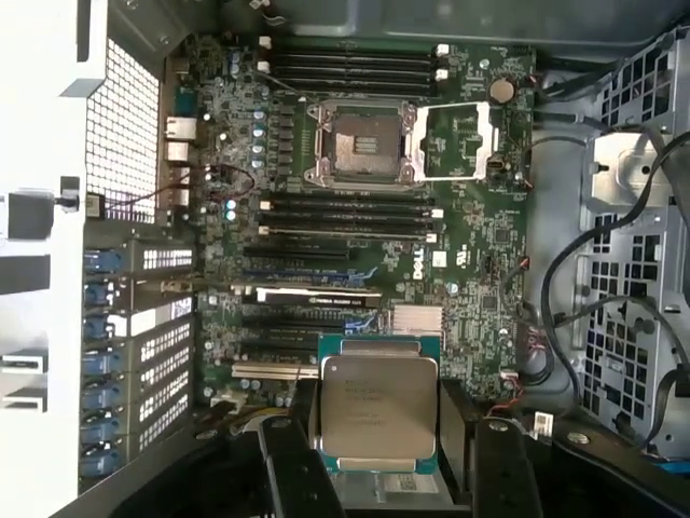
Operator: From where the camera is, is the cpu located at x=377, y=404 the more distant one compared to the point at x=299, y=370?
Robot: No
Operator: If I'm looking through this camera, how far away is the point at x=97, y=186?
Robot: 25.6 centimetres
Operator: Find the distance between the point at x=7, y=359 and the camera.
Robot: 37.0 centimetres
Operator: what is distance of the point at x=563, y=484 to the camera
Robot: 10.3 centimetres
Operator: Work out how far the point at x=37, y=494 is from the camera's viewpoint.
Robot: 40.5 centimetres
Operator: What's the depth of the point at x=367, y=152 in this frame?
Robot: 36.7 centimetres
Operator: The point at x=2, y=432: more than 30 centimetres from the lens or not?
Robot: Yes
